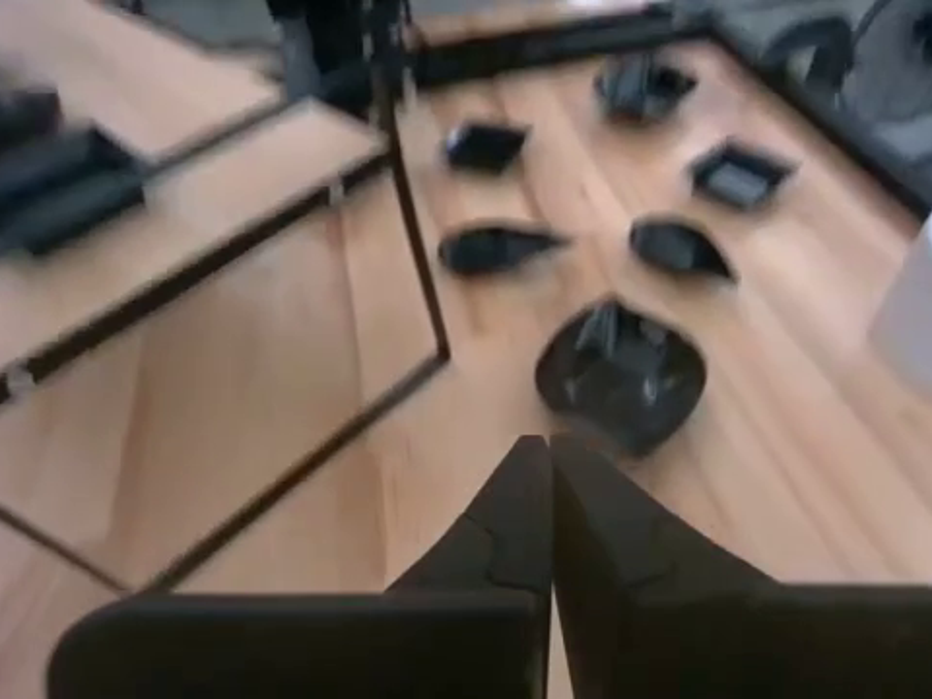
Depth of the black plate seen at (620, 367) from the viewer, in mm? 329 mm.
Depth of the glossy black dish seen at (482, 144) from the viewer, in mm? 516 mm.
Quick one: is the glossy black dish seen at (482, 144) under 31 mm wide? No.
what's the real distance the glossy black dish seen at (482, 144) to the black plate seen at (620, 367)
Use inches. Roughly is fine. 11 in.
